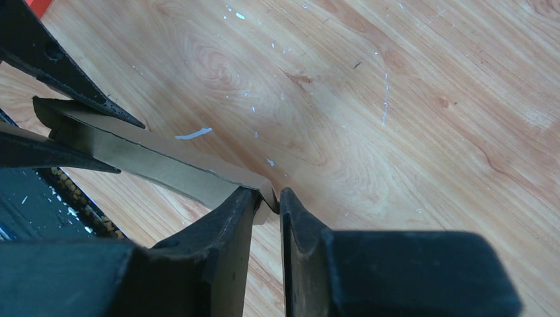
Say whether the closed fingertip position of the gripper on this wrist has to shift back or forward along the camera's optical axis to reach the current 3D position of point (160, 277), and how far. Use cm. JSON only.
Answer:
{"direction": "back", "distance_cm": 10.8}

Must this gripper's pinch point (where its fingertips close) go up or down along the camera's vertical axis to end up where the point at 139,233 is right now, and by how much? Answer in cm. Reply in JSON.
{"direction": "down", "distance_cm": 5.0}

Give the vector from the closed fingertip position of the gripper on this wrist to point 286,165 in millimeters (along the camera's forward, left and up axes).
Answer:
(82, -13, 11)

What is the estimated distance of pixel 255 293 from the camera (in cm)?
23.6

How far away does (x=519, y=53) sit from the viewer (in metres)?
0.207

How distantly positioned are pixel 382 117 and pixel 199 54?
16.0cm

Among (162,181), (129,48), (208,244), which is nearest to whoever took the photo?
(208,244)

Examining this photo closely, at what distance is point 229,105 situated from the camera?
9.37 inches

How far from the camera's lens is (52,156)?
0.141 meters

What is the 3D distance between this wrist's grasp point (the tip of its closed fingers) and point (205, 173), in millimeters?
33

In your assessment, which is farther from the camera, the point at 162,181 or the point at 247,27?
the point at 247,27

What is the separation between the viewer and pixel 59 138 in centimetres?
16.3

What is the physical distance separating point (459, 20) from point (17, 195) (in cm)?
41.4

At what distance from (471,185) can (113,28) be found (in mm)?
327

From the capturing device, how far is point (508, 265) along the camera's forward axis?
20.8cm

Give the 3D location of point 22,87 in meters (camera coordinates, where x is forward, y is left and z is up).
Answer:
(0.266, 0.242, 0.066)

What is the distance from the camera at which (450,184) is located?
0.703ft

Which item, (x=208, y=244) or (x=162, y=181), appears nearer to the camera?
(x=208, y=244)

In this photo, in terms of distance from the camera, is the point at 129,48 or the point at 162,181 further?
the point at 129,48

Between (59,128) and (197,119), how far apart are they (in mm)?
100

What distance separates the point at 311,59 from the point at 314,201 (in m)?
0.114

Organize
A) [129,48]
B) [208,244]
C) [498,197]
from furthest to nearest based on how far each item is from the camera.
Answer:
[129,48], [498,197], [208,244]

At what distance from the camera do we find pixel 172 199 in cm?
24.5

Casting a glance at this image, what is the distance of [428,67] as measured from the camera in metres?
0.216

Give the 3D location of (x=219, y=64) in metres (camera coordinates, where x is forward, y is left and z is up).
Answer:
(0.239, 0.049, 0.078)

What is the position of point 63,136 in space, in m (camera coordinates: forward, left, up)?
(0.162, 0.124, 0.012)

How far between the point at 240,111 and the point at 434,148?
0.511ft
